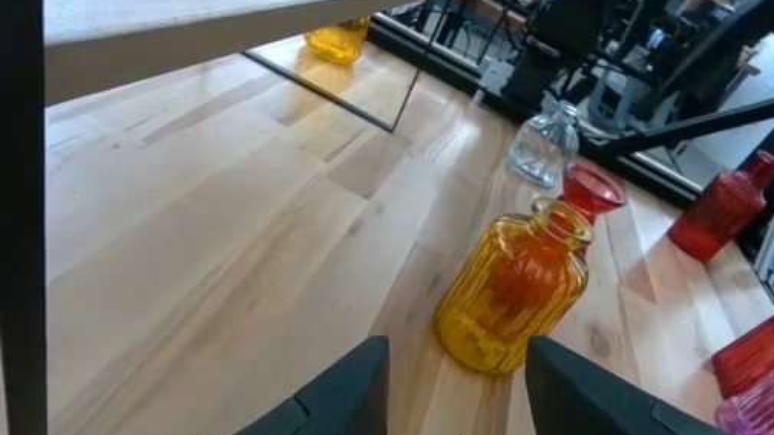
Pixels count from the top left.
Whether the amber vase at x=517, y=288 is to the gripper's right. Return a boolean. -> true
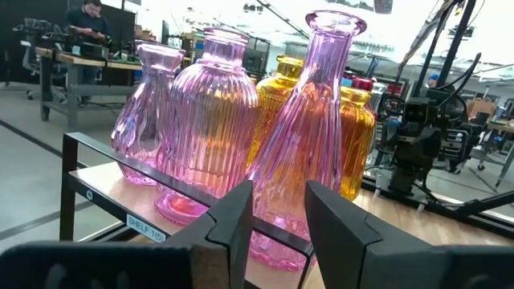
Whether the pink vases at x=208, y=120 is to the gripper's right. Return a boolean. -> false
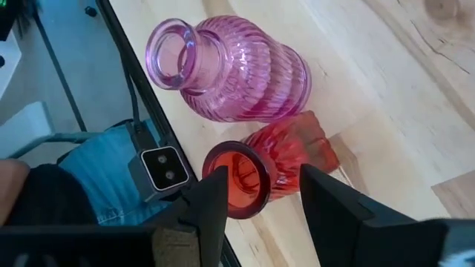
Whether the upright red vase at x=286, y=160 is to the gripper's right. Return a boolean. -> true
